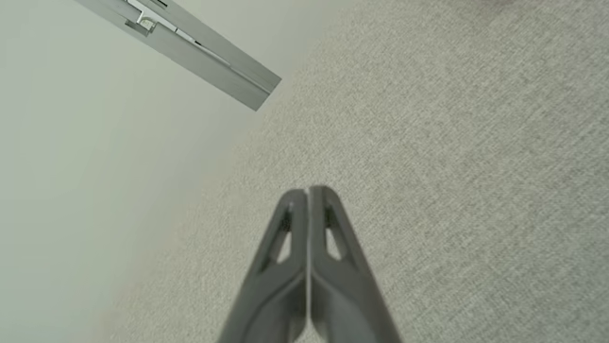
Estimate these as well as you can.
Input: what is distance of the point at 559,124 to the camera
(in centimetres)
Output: Around 18.3cm.
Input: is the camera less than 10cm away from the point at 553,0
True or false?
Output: False
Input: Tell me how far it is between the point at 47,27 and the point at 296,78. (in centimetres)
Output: ~47.0cm
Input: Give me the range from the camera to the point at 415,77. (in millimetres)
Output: Its depth is about 266mm.
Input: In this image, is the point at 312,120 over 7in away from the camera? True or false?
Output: True
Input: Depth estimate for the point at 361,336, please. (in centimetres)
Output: The depth is 6.9cm.
